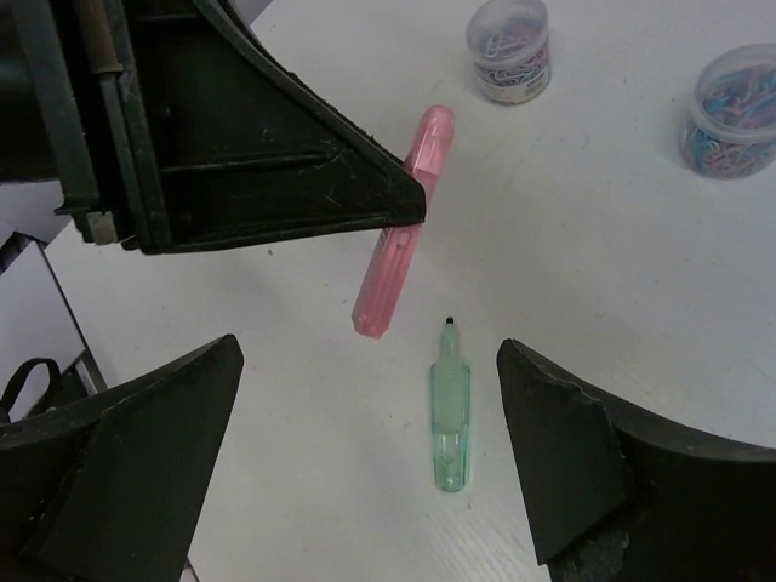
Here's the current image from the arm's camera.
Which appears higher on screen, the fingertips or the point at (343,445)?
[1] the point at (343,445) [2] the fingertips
2
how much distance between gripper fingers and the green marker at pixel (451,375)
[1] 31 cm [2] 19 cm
2
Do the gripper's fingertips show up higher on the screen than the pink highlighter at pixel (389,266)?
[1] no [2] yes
1
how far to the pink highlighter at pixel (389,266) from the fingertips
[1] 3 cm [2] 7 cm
1
